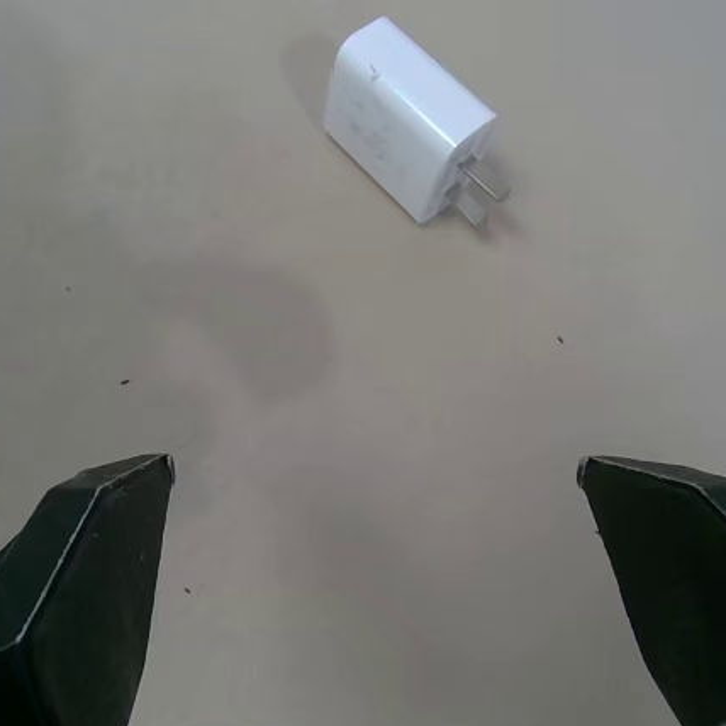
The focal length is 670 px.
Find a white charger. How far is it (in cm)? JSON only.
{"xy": [407, 114], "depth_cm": 19.1}
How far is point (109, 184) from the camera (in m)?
0.20
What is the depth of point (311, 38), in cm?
23.3
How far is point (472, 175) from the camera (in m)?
0.21
